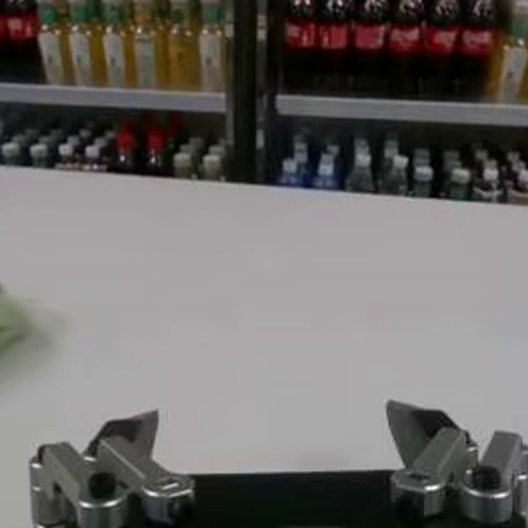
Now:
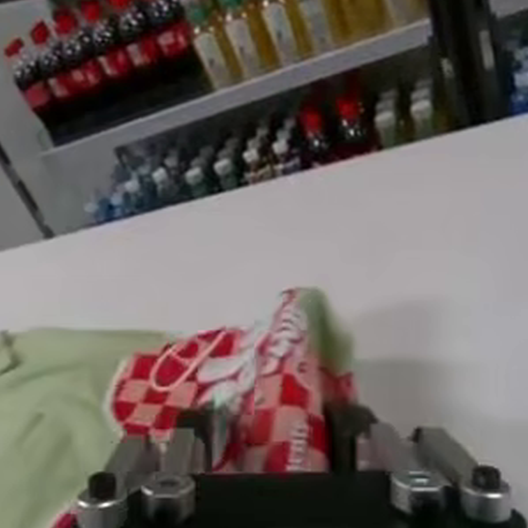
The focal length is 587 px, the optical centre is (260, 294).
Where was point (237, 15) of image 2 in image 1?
[82, 30]
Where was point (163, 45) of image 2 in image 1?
[11, 27]
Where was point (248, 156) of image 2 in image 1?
[63, 149]
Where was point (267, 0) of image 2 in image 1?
[110, 29]
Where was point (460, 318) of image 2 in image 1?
[54, 272]
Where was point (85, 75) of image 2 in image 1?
out of view
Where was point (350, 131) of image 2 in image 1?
[152, 159]
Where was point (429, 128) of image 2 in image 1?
[215, 177]
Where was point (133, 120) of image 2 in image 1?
out of view
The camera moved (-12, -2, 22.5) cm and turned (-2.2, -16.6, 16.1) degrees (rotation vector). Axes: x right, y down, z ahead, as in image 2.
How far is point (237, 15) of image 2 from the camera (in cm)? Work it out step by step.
Same point in image 1: (82, 30)
Lens distortion: small
With the camera's turn undone = (82, 30) rotated by (2.2, 16.6, -16.1) degrees = (188, 54)
Parallax in x = 188 − 237 = -49 px
Pixels from centre = 188 − 260 = -72 px
Depth = (focal length × move right − pixels from centre × move ahead) ÷ parallax = (587 × (-12) − (-72) × 22.5) ÷ (-49) = (-7044 − (-1620)) ÷ (-49) = -5424 ÷ (-49) = 110.7 cm
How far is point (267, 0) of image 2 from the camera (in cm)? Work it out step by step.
Same point in image 1: (110, 29)
Lens distortion: small
With the camera's turn undone = (110, 29) rotated by (2.2, 16.6, -16.1) degrees = (212, 42)
Parallax in x = 212 − 267 = -55 px
Pixels from centre = 212 − 260 = -48 px
Depth = (focal length × move right − pixels from centre × move ahead) ÷ parallax = (587 × (-12) − (-48) × 22.5) ÷ (-55) = (-7044 − (-1080)) ÷ (-55) = -5964 ÷ (-55) = 108.4 cm
